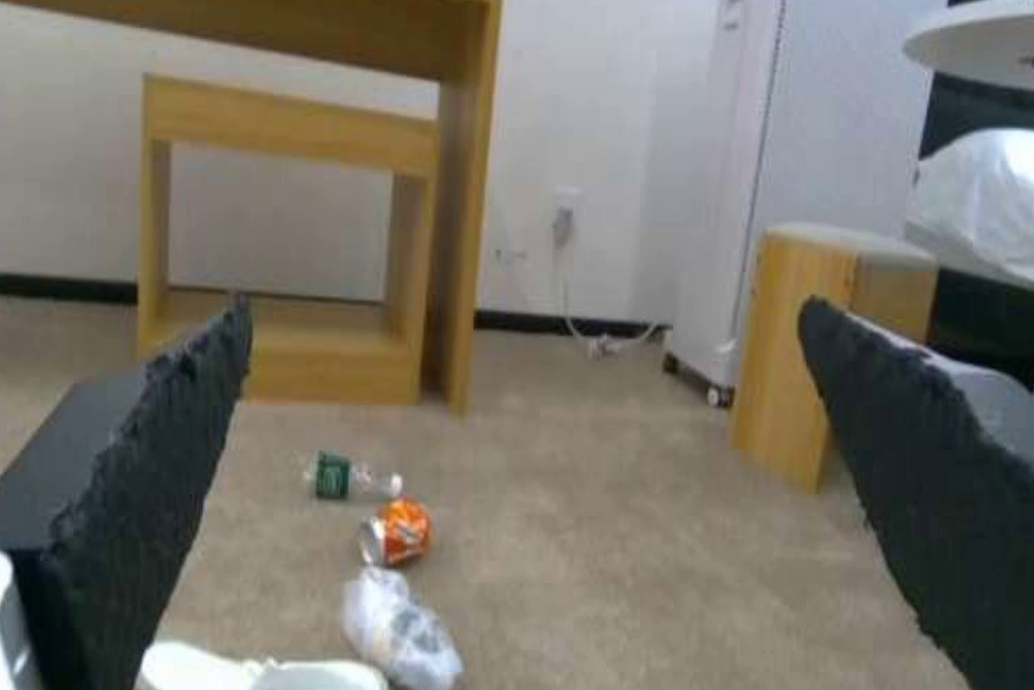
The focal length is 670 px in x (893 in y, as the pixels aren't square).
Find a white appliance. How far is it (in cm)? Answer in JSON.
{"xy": [814, 110], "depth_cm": 175.9}
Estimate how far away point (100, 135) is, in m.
1.797
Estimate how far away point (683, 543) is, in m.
1.172
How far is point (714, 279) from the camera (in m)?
1.883
